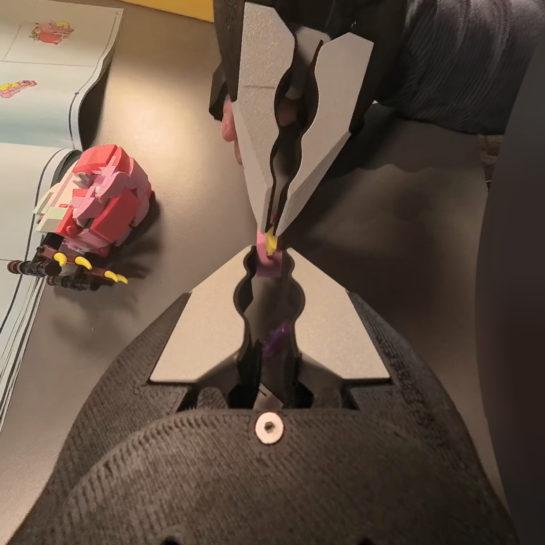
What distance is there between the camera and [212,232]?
170mm

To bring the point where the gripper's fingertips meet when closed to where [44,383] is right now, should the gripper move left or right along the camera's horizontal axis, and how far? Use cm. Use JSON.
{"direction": "left", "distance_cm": 12.9}

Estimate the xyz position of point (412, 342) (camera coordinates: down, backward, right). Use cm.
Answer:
(4.9, -16.0, 9.8)

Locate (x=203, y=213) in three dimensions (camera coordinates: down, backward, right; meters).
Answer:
(-0.045, -0.175, -0.053)

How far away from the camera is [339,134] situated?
116mm

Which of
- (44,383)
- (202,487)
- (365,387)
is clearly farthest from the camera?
(44,383)

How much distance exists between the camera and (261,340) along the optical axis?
5.90 inches

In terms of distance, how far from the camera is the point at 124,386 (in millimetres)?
62

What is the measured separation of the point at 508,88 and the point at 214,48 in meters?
0.278

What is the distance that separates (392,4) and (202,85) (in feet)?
0.564

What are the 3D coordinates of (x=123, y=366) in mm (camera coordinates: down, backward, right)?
(27, -67, -43)

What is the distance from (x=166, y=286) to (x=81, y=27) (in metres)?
0.282

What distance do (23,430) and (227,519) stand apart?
156 millimetres

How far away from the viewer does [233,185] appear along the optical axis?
7.30 inches

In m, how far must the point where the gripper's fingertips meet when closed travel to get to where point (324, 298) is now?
0.068

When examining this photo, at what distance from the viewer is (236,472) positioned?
0.044 metres

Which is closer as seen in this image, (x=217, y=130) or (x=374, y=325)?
(x=374, y=325)

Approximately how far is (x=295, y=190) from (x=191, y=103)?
168mm

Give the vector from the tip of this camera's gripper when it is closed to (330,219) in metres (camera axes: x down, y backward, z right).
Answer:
(-0.027, -0.033, 0.047)

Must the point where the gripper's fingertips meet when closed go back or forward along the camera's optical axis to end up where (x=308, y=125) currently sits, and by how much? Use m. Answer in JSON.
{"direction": "back", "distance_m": 0.034}

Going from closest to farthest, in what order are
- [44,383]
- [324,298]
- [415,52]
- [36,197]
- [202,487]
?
[202,487] < [324,298] < [44,383] < [36,197] < [415,52]

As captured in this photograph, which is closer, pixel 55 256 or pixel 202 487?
pixel 202 487

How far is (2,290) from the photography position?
141 millimetres

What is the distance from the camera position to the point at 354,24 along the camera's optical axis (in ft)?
0.365

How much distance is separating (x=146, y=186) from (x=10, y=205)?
0.084 m

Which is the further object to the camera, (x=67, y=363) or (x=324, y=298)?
(x=67, y=363)

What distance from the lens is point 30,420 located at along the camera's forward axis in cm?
12.4
